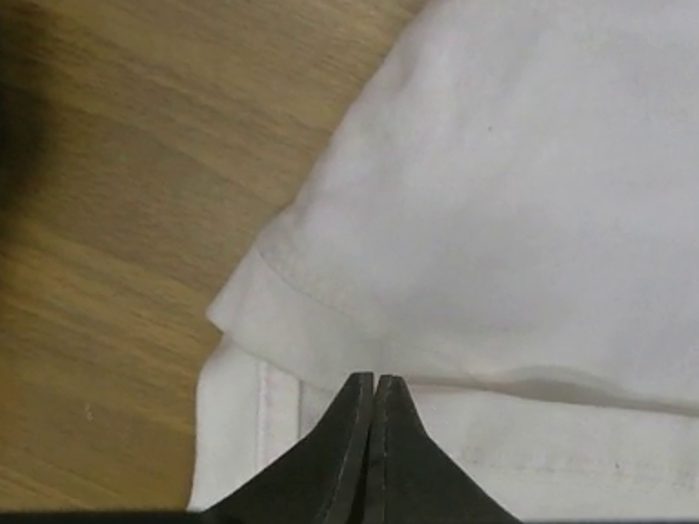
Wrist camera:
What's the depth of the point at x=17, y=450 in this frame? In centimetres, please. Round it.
21 cm
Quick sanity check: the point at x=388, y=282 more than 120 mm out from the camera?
yes
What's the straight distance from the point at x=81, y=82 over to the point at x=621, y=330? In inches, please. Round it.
5 in
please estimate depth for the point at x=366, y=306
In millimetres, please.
160 mm
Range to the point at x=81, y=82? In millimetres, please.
172 mm
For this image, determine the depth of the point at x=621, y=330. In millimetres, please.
156 mm
